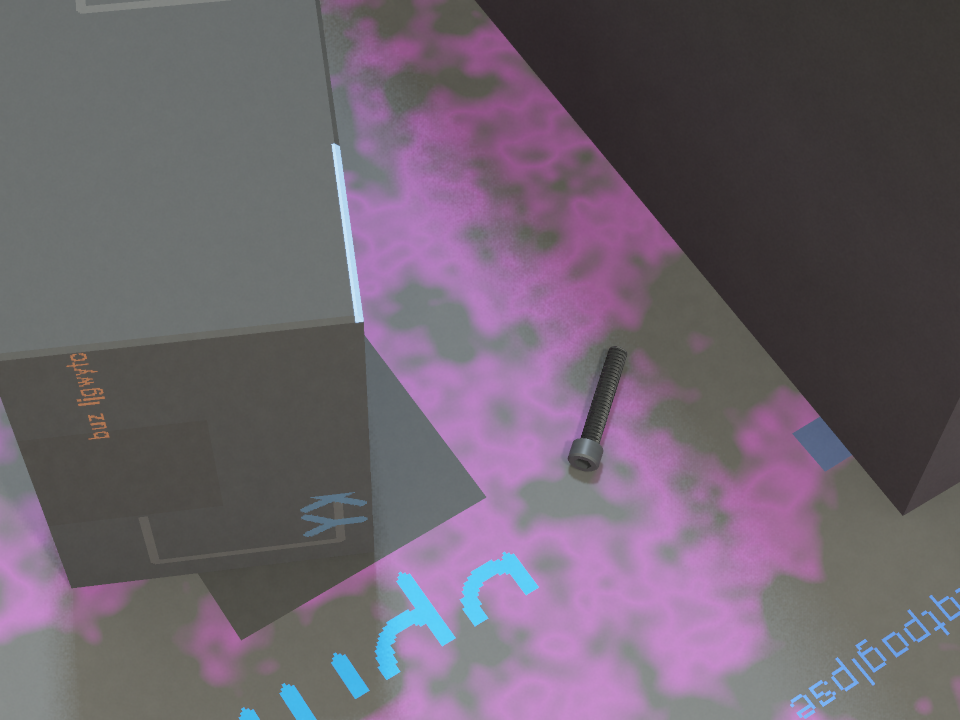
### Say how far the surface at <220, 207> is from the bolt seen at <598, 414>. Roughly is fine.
about 0.10 meters

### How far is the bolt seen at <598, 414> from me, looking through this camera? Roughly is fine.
about 0.36 meters

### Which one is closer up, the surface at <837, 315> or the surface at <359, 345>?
the surface at <359, 345>

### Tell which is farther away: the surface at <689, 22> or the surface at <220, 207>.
the surface at <689, 22>

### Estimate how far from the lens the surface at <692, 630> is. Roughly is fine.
about 0.34 meters

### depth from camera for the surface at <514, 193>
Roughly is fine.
about 0.39 meters

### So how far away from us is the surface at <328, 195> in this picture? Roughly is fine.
about 0.29 meters

